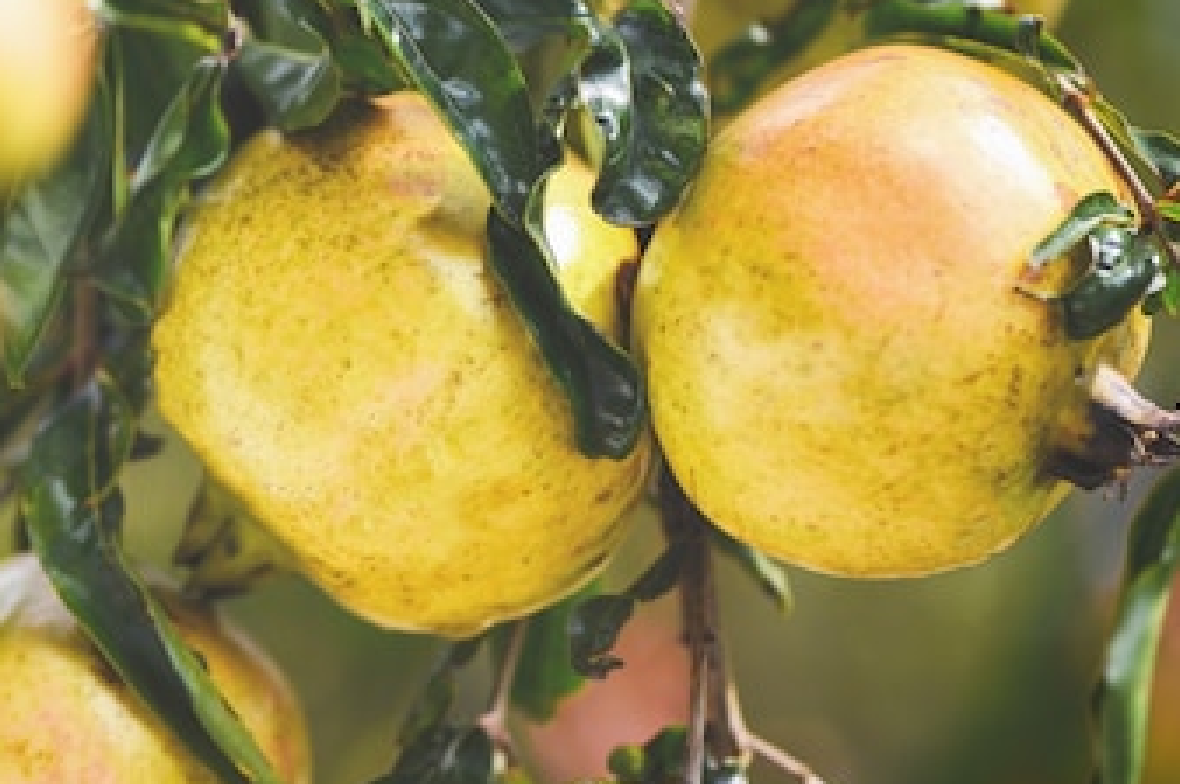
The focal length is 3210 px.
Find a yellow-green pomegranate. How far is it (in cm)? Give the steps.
Pixel: (393, 369)
Opposite edges: (260, 138), (519, 614)
Size in pixels = √((519 − 260)² + (614 − 138)²) = 542 px
Actual size ≈ 8.3 cm
Depth = focal length × actual size ÷ size in pixels = 3210 × 8.3 ÷ 542 = 49.2 cm
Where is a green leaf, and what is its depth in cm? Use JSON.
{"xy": [1139, 659], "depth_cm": 44.6}
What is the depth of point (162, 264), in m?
0.492
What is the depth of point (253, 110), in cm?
51.5
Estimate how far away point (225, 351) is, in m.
0.497
